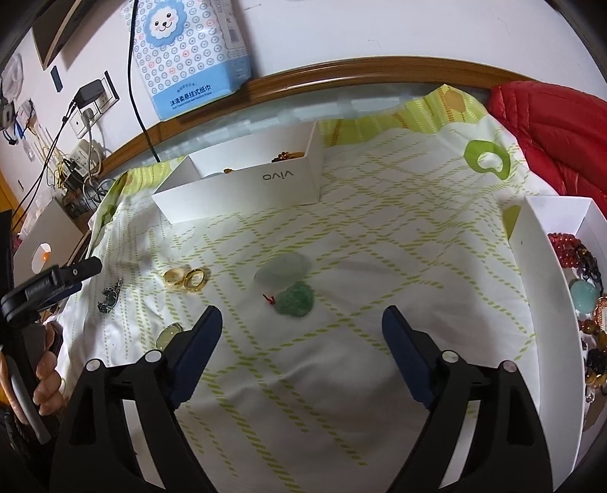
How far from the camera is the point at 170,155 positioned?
40.8cm

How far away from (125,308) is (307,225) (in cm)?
19.9

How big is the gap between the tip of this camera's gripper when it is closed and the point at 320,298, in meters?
0.02

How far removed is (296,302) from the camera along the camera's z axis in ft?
0.47

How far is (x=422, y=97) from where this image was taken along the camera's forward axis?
0.26m

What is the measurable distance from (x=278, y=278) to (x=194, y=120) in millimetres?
334

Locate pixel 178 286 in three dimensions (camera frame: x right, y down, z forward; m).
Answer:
(-0.105, 0.033, 0.178)

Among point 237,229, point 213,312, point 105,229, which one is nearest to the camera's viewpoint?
point 213,312

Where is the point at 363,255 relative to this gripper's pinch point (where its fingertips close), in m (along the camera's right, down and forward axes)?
(0.041, -0.032, 0.024)

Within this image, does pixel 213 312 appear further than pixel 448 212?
No

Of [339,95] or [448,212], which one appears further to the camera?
[339,95]

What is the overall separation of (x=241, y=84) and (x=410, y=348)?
35.5 cm

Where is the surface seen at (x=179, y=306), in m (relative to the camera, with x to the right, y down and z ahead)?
(-0.097, 0.047, 0.164)

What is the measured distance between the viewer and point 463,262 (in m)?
0.12

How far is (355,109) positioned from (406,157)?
148mm

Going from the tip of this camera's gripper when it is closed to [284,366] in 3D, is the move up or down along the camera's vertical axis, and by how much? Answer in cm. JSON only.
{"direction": "down", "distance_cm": 2.9}

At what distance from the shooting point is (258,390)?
11.0 cm

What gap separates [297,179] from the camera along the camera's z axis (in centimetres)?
18.7

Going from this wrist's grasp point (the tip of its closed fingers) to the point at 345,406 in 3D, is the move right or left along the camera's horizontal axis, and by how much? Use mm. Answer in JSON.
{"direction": "right", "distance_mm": 21}

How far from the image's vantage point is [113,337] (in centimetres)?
16.1

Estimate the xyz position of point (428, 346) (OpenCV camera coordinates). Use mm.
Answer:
(49, 38, 74)

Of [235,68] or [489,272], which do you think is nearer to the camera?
[489,272]

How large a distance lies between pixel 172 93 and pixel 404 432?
1.428 feet

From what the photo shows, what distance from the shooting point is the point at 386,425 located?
83mm

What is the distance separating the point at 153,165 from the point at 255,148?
0.27 meters

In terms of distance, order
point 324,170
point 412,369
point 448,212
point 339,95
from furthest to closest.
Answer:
point 339,95, point 324,170, point 448,212, point 412,369

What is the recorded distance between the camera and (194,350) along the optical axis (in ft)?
0.26
